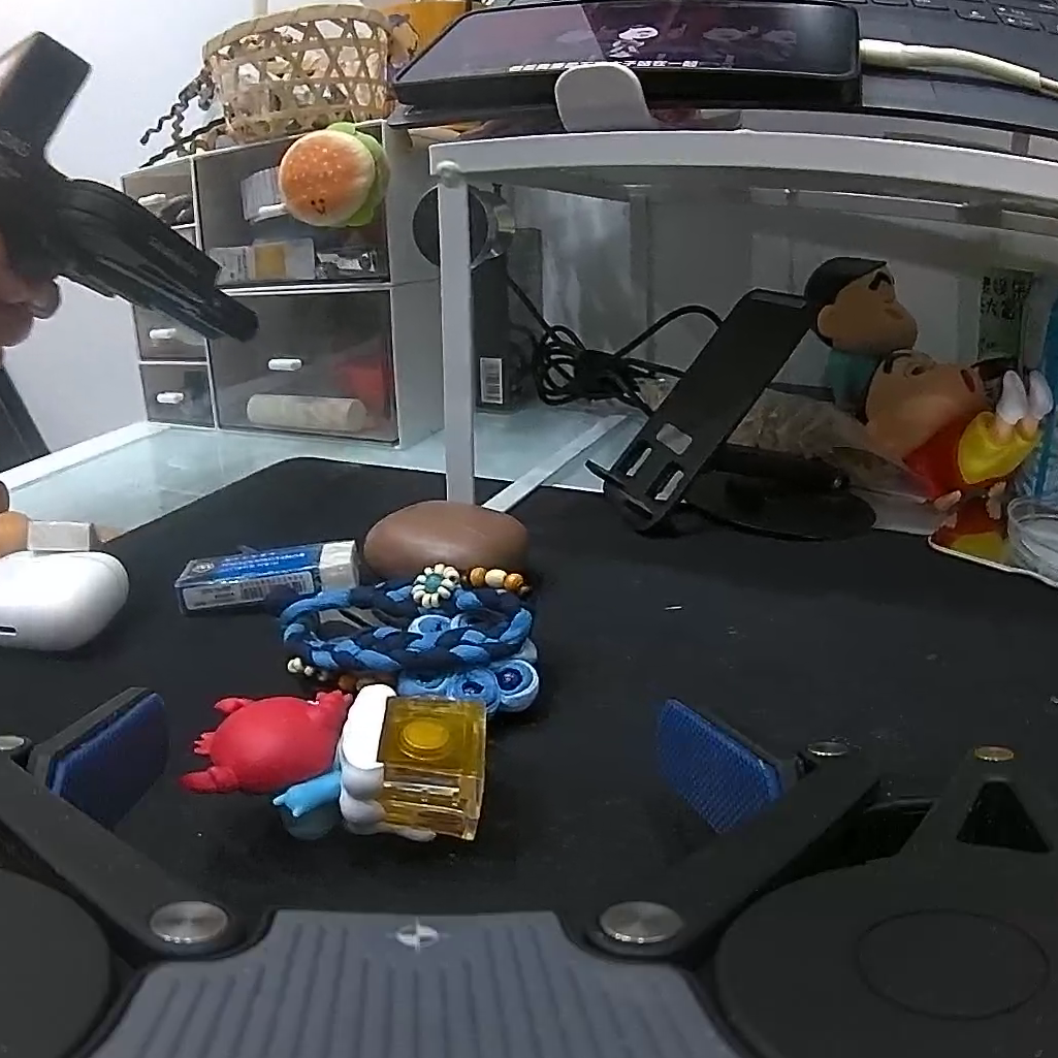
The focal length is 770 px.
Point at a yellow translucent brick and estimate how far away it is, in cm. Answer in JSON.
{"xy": [430, 752], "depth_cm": 14.4}
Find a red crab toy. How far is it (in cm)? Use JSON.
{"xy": [270, 743], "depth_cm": 14.5}
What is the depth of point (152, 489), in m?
0.40
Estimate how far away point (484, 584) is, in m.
0.21
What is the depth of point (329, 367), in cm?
44.2
